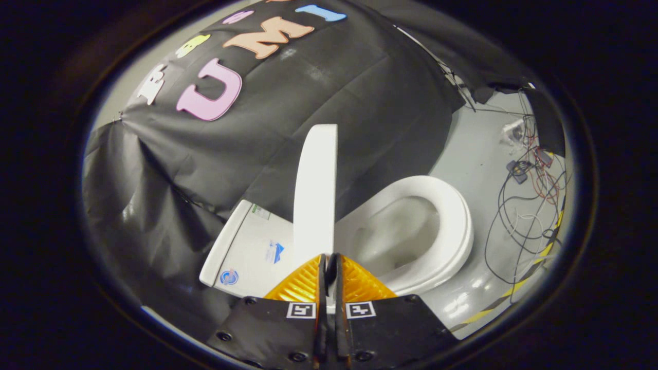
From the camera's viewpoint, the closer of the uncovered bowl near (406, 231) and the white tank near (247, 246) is the white tank.
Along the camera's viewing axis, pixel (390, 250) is 48.3 centimetres out.
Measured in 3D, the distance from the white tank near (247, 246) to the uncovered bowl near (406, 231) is 45.0 centimetres.
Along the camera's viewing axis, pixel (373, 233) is 47.7 centimetres out.
